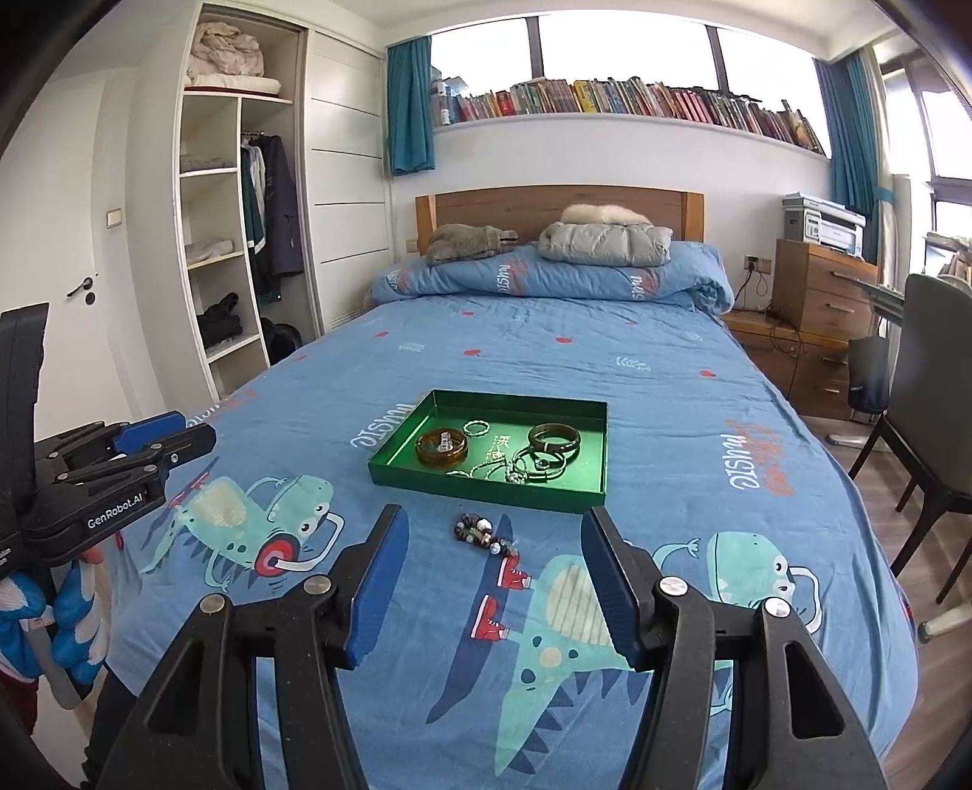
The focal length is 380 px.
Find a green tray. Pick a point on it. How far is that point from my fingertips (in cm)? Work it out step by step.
Where the fingertips would meet: pixel (498, 517), depth ≈ 12.9 cm
Green tray: pixel (531, 412), depth ≈ 61.0 cm
Ahead = object depth - fingertip depth = 61.0 - 12.9 = 48.1 cm
Right of the fingertips ≈ 5.9 cm
Down from the fingertips ≈ -3.9 cm
Straight-line distance = √(ahead² + right² + down²) = √(48.1² + 5.9² + (-3.9)²) = 48.6 cm
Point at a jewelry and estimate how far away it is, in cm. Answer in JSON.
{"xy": [480, 426], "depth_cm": 58.9}
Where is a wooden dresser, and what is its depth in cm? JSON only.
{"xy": [814, 363], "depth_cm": 129.1}
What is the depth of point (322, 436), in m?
0.60
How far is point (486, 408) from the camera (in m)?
0.63
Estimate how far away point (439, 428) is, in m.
0.59
